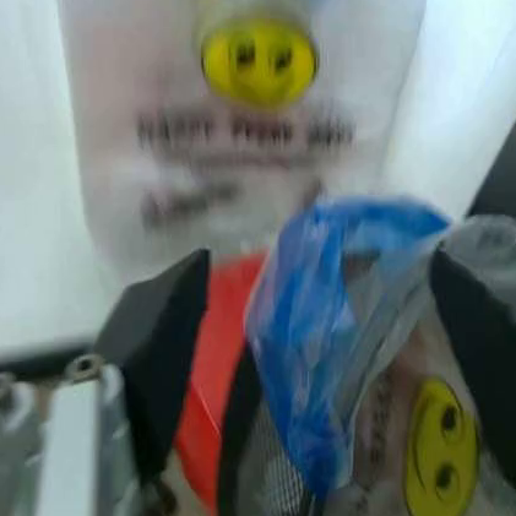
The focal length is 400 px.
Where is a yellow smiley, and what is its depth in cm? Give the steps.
Position in the image: (258, 59)
Edge pixels: (202, 63), (316, 63)
Apparent span = 316 - 202 = 114 px
Real span ≈ 10.5 cm
Distance from the camera = focal length × real span / apparent span = 400 × 10.5 / 114 = 36.8 cm
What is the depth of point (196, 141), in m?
0.38
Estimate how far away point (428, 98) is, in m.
0.52
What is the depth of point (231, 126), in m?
0.38
